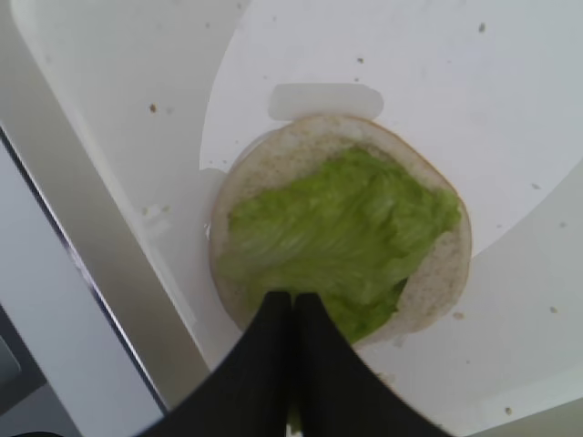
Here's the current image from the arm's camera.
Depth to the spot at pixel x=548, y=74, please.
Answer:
approximately 14.8 cm
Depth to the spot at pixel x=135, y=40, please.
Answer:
approximately 15.6 cm
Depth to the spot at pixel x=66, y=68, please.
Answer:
approximately 16.1 cm
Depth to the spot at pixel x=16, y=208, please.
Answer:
approximately 17.5 cm
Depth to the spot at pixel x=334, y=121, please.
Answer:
approximately 14.6 cm
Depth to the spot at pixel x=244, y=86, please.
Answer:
approximately 15.7 cm
